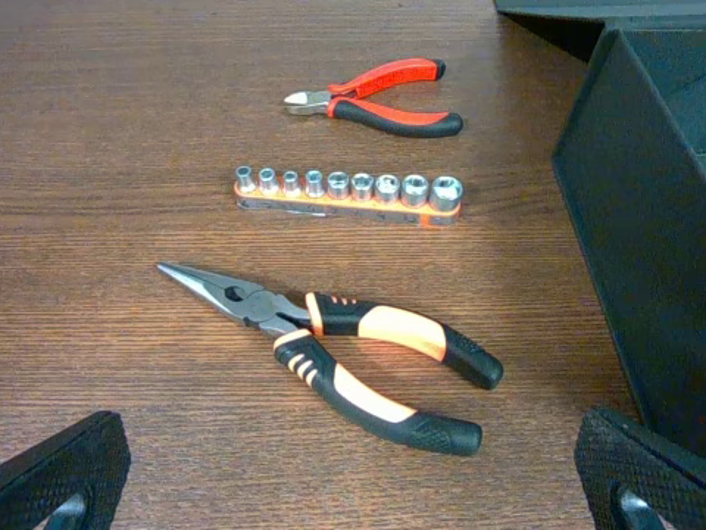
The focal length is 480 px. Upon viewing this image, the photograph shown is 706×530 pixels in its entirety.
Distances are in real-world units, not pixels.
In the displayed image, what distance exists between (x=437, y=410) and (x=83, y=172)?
0.242 meters

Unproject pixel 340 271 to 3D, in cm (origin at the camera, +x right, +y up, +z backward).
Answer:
(-0.6, -0.3, -24.2)

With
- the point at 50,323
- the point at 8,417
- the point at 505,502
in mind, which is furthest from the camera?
the point at 50,323

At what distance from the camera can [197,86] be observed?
327 millimetres

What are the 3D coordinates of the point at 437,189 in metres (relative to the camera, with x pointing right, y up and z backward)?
(0.043, 0.038, -0.242)

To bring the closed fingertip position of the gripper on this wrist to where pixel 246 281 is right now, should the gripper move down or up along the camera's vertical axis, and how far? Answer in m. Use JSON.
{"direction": "up", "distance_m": 0.026}

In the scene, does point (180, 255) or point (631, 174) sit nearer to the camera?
point (631, 174)

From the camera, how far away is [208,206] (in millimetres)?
267

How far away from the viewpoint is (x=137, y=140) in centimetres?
29.8

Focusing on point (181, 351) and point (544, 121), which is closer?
point (181, 351)

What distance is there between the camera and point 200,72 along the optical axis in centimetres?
33.6

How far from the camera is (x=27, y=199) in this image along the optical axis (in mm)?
272

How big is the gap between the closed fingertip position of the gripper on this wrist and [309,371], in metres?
0.104

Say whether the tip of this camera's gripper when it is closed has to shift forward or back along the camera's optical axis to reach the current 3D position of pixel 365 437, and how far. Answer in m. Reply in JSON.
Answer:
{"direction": "forward", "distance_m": 0.101}

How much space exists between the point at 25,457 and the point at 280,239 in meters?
0.187

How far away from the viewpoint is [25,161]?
0.290 metres

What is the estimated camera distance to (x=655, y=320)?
193mm

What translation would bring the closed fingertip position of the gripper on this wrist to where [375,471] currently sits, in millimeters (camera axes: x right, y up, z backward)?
(9, -48, -94)

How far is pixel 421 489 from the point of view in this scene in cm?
18.5

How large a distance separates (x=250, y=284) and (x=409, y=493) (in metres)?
0.113

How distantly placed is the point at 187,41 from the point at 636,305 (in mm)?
344

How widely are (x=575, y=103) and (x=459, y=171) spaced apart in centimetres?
7.0

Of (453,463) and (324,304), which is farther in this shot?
(324,304)

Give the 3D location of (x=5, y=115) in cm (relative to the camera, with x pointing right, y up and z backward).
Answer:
(-22.9, 9.8, -31.3)

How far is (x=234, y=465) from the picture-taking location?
191mm

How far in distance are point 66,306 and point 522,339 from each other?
0.219 meters

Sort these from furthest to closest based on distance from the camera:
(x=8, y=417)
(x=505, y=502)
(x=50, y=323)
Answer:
(x=50, y=323)
(x=8, y=417)
(x=505, y=502)
